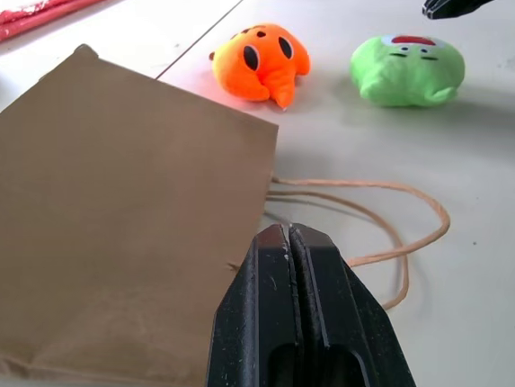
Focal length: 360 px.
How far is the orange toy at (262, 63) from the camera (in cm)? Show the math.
Physical span ~ 6.9 cm
Edges: (226, 43), (294, 81)
Span in pixels = sqrt((294 - 226)**2 + (81 - 43)**2) = 78 px
Depth = focal length * physical span / span in pixels = 360 * 6.9 / 78 = 31.8 cm
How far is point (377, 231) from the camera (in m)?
0.230
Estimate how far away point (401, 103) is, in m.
0.303
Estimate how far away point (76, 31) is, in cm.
45.1
